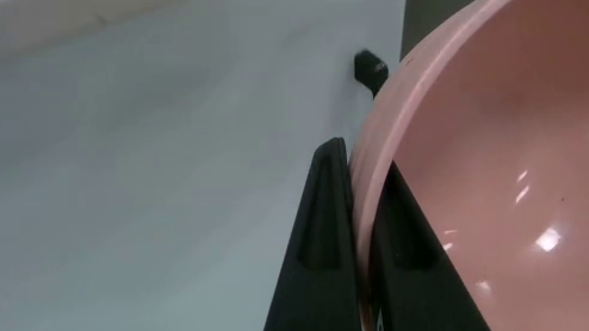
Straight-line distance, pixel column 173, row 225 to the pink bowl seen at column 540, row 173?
~21.7 cm.
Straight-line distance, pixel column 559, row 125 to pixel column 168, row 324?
~30.8 cm.
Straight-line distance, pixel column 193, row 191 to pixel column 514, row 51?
~20.1 cm.
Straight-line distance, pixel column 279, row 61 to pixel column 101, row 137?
~10.5 cm.
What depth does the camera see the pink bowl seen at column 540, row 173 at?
~14.6 cm.
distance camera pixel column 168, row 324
~32.3 cm.
